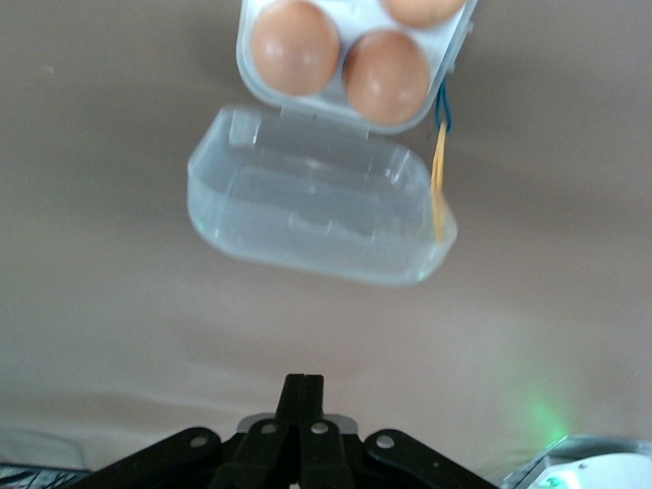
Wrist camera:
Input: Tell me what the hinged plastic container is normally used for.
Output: It is normally used for storing and carrying eggs without breaking them.
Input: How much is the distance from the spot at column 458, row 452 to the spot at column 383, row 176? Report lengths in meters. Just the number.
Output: 0.480
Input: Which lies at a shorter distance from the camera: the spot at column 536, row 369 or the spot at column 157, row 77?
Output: spot at column 157, row 77
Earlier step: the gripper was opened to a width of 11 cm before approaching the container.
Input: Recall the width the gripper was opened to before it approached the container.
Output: The gripper was opened to 11 cm.
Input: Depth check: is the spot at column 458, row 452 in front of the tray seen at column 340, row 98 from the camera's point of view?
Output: no
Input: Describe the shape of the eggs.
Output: The eggs are rounded ovals.
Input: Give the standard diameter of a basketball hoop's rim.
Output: A standard basketball rim is 18 inches, or about 46 cm, in diameter.
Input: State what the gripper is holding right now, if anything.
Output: Nothing visible
